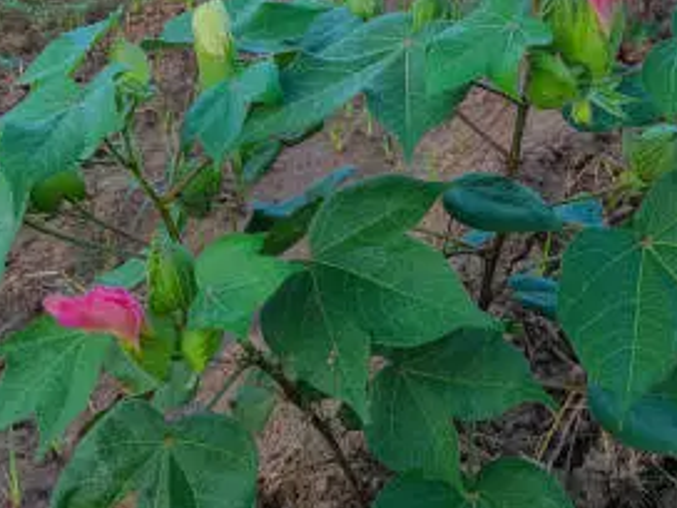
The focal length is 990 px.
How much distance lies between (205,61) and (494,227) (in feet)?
1.01

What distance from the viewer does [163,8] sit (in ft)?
9.73

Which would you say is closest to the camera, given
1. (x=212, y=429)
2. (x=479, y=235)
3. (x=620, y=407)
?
(x=620, y=407)

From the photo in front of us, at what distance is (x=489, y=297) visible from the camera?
3.72 feet

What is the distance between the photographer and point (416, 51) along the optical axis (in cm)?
89

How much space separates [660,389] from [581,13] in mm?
495

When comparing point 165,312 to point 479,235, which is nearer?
point 165,312

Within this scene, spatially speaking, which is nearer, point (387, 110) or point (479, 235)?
point (387, 110)

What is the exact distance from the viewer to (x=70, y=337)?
86 cm

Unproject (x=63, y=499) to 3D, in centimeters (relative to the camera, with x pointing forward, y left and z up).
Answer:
(94, 24, -22)

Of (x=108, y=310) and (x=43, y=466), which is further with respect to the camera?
(x=43, y=466)

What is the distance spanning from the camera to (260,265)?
771mm

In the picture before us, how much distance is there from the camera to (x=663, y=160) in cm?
91

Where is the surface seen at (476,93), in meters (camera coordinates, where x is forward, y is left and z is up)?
(2.49, -0.36, 0.41)

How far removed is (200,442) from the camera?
0.92m

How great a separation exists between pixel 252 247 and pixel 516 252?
3.30 ft

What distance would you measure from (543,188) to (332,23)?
3.44 feet

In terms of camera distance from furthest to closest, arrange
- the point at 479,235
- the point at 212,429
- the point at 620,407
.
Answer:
the point at 479,235, the point at 212,429, the point at 620,407

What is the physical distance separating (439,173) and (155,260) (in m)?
1.34

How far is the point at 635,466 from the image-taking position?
55.0 inches

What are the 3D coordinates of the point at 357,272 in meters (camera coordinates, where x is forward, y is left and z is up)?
(0.86, -0.02, -0.01)

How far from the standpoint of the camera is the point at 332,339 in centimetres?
84

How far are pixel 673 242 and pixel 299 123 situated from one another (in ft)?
1.13
